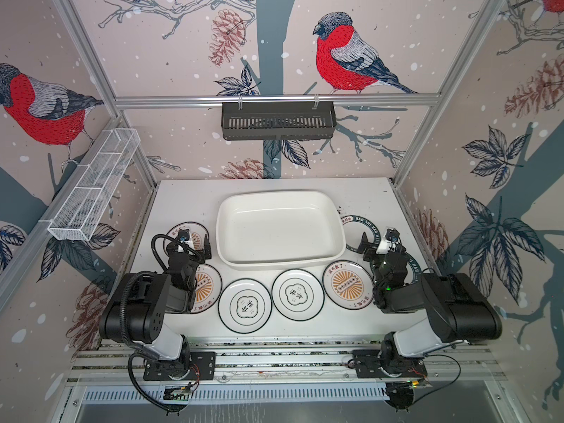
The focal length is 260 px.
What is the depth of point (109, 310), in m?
0.46
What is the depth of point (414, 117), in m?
1.01
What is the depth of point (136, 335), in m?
0.45
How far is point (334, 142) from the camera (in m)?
1.12
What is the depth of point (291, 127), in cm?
106.4
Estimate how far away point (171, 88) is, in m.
0.92
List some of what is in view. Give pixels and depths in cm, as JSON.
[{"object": "black hanging wire basket", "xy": [240, 121], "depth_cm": 95.4}, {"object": "aluminium front rail", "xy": [322, 361], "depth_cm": 76.3}]
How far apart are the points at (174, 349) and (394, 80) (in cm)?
109.7
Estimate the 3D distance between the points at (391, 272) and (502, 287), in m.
0.32
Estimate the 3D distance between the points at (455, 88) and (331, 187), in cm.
57.0
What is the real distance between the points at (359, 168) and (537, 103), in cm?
65.4
